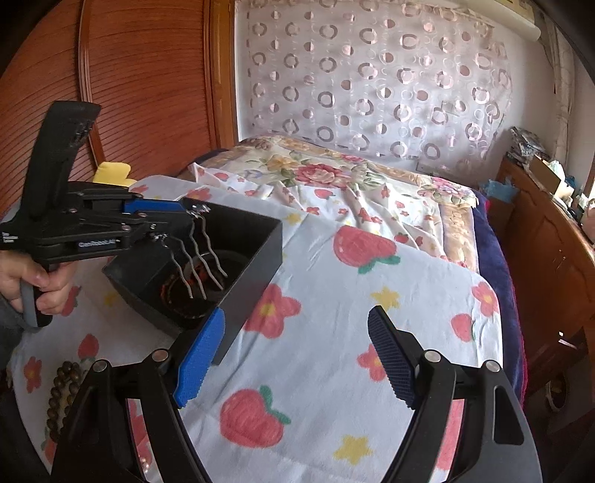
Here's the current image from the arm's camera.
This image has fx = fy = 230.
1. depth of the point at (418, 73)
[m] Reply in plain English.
The point at (418, 73) appears at a camera distance of 1.140 m.
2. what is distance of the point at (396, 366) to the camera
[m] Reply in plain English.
The point at (396, 366) sits 0.077 m from the camera.
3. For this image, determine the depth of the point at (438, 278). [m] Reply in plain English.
Along the camera's viewing axis, the point at (438, 278) is 0.225 m out.
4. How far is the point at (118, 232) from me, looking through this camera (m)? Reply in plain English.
The distance between the lens and the point at (118, 232) is 0.115 m.
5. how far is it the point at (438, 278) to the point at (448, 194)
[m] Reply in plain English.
Going straight from the point at (438, 278) to the point at (448, 194) covers 0.929 m.
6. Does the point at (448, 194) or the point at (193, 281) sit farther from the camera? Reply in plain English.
Between the point at (193, 281) and the point at (448, 194), the one that lies farther from the camera is the point at (448, 194).
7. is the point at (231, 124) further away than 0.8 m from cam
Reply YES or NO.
YES
